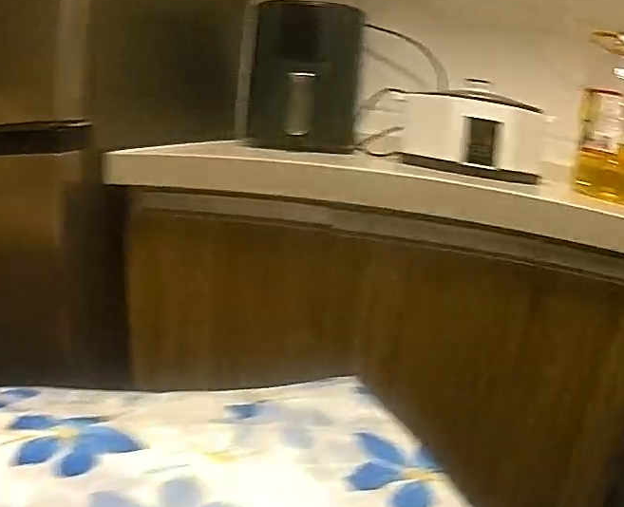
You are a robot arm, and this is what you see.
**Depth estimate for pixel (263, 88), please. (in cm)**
About 106.5 cm

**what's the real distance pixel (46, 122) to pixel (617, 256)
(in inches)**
About 30.7 in

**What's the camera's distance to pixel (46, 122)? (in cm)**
About 72.0 cm

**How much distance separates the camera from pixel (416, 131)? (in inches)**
About 39.8 in

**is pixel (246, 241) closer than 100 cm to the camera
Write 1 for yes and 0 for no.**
1

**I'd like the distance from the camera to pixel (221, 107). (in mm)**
About 1231 mm

